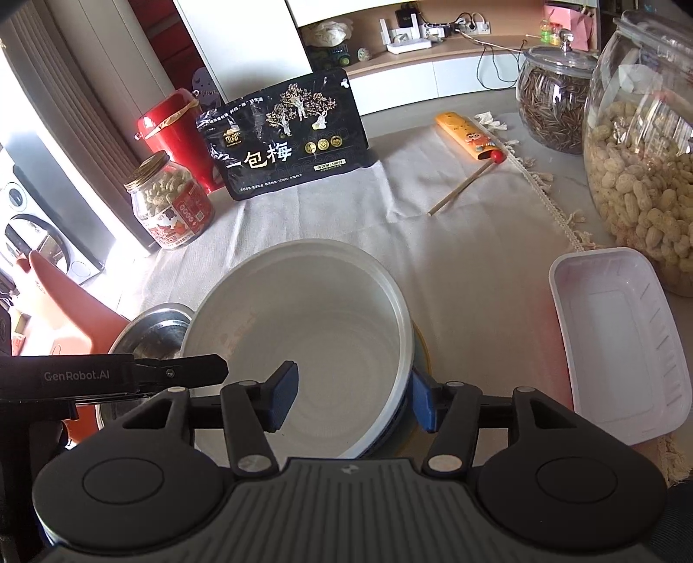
What's the depth to the white plastic tray at x=620, y=342? In centimeters, please. Reply in plain English. It's roughly 21.6 cm from the lens.
Is the gap between the camera and point x=242, y=129 smaller than 100 cm? Yes or no? Yes
Need depth of point x=564, y=374 from the camera. In centimeters, please. Reply in plain English. 22.4 cm, roughly.
